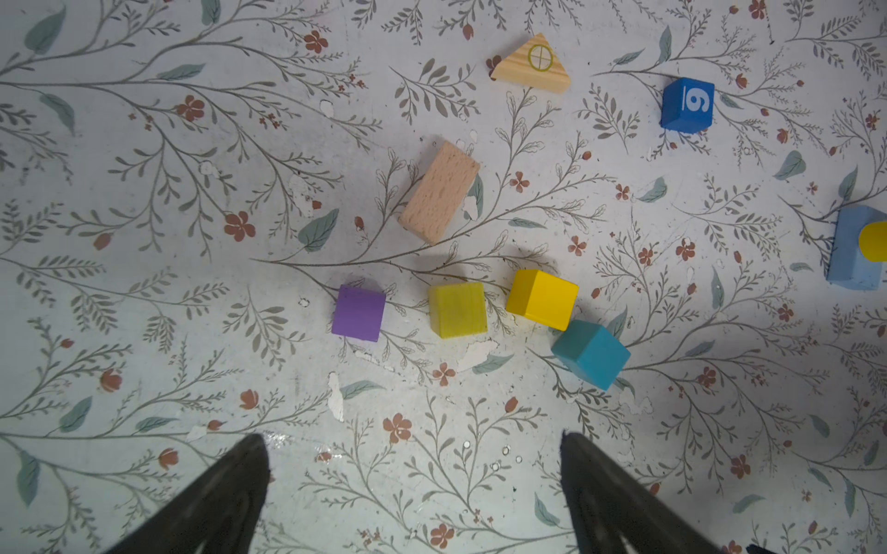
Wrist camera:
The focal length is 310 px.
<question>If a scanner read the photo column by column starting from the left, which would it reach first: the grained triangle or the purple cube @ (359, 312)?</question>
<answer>The purple cube</answer>
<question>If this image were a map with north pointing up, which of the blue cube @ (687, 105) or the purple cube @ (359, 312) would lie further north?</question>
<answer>The blue cube</answer>
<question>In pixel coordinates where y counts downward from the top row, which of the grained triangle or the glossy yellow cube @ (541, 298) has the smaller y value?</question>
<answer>The grained triangle</answer>
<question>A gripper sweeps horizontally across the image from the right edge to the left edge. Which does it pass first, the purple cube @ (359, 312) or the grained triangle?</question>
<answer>The grained triangle</answer>
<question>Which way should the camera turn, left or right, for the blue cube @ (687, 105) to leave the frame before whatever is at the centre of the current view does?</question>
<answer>Left</answer>
